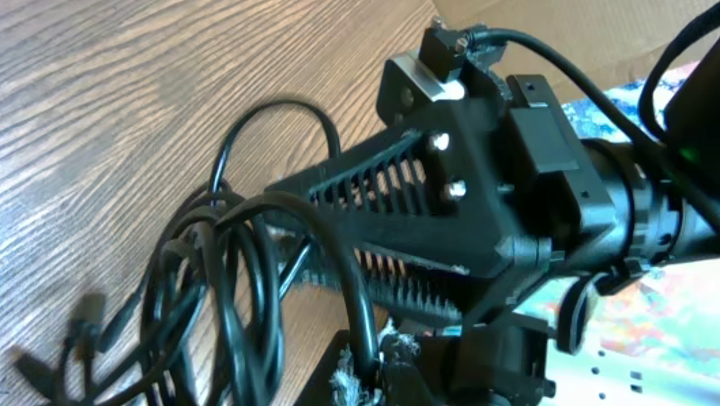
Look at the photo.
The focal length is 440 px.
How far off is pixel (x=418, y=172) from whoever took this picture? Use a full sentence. From where the picture was taken, pixel (x=418, y=172) is about 16.1 cm away.
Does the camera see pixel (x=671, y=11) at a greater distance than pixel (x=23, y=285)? Yes.
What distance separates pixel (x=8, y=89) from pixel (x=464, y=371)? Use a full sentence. Pixel (x=8, y=89) and pixel (x=464, y=371) are 36.7 cm apart.
